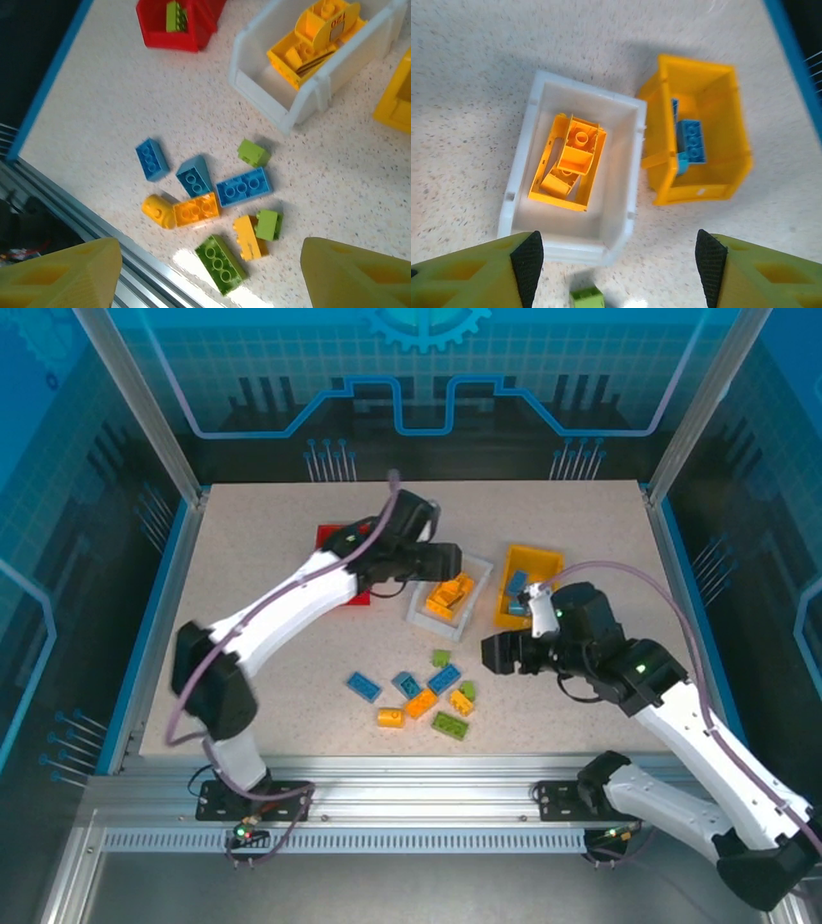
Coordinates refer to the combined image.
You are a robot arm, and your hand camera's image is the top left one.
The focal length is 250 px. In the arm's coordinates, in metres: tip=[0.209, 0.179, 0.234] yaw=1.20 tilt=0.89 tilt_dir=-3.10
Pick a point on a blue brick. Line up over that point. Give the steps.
Blue brick: pixel (244, 187)
Spot straight below the gripper: (298, 244)
Offset right in the picture: about -0.055 m
Offset up in the picture: about 0.069 m
Picture right, in the arm's axes = (cos(yaw), sin(yaw)) = (cos(1.20), sin(1.20)) = (0.362, 0.932)
Picture up, in the arm's axes = (-sin(yaw), cos(yaw)) = (-0.932, 0.362)
Move = offset right * picture right + offset up * picture up = -0.055 * (0.362, 0.932) + 0.069 * (-0.932, 0.362) = (-0.084, -0.026) m
New position = tip + move = (0.209, 0.179) + (-0.084, -0.026) = (0.125, 0.153) m
Length of the move = sqrt((-0.084)^2 + (-0.026)^2) = 0.088 m
Lined up before the move (within 0.02 m)? 0.088 >= 0.02, so no
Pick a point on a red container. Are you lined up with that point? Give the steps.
Red container: pixel (161, 34)
Spot straight below the gripper: (298, 244)
Offset right in the picture: about -0.170 m
Offset up in the picture: about 0.332 m
Picture right, in the arm's axes = (cos(yaw), sin(yaw)) = (cos(1.20), sin(1.20)) = (0.362, 0.932)
Picture up, in the arm's axes = (-sin(yaw), cos(yaw)) = (-0.932, 0.362)
Move = offset right * picture right + offset up * picture up = -0.170 * (0.362, 0.932) + 0.332 * (-0.932, 0.362) = (-0.371, -0.038) m
New position = tip + move = (0.209, 0.179) + (-0.371, -0.038) = (-0.162, 0.141) m
Length of the move = sqrt((-0.371)^2 + (-0.038)^2) = 0.373 m
Lined up (within 0.02 m)? 0.373 >= 0.02, so no
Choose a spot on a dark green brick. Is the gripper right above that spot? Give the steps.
Dark green brick: pixel (220, 264)
Spot straight below the gripper: (298, 244)
Offset right in the picture: about -0.091 m
Offset up in the picture: about -0.023 m
Picture right, in the arm's axes = (cos(yaw), sin(yaw)) = (cos(1.20), sin(1.20)) = (0.362, 0.932)
Picture up, in the arm's axes = (-sin(yaw), cos(yaw)) = (-0.932, 0.362)
Move = offset right * picture right + offset up * picture up = -0.091 * (0.362, 0.932) + (-0.023) * (-0.932, 0.362) = (-0.012, -0.093) m
New position = tip + move = (0.209, 0.179) + (-0.012, -0.093) = (0.197, 0.086) m
Length of the move = sqrt((-0.012)^2 + (-0.093)^2) = 0.094 m
Lined up (within 0.02 m)? 0.094 >= 0.02, so no
